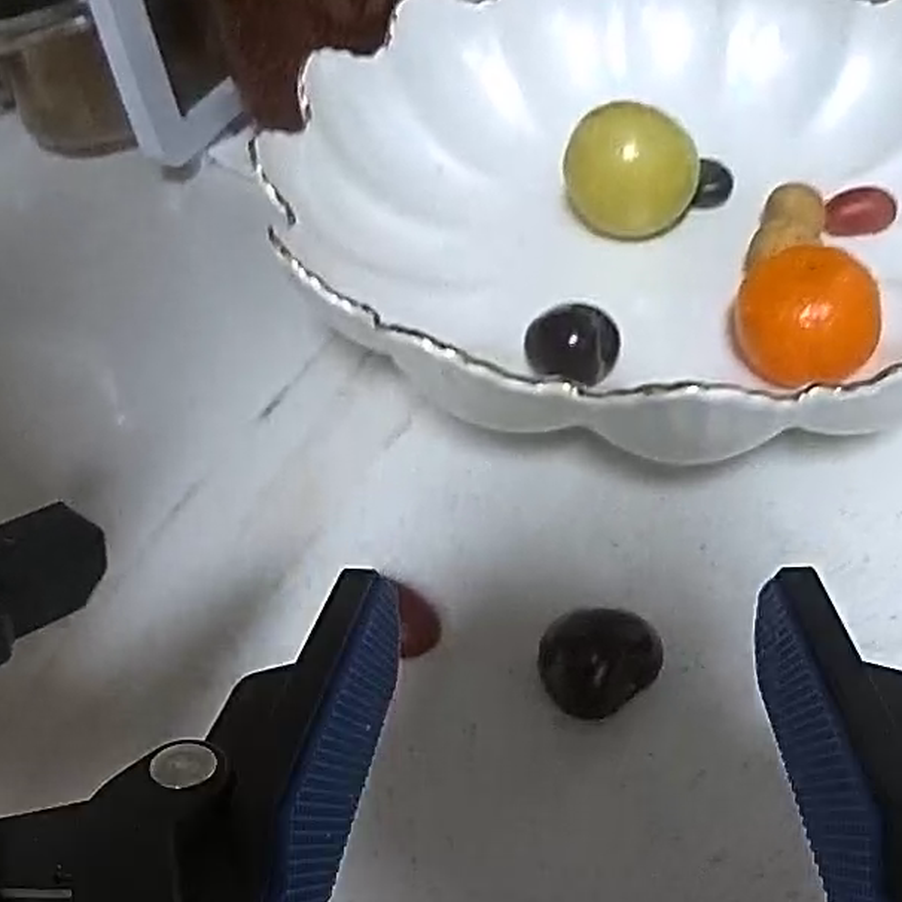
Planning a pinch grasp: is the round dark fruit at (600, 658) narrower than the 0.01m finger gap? no
